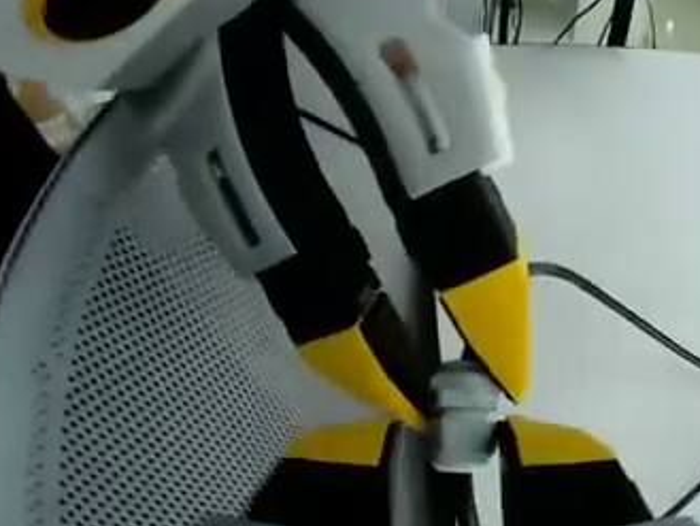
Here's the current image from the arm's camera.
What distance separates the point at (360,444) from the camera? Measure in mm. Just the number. 98
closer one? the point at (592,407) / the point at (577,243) point at (592,407)
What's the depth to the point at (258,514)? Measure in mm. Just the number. 76
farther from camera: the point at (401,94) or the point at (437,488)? point at (437,488)
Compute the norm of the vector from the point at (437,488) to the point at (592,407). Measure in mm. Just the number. 119
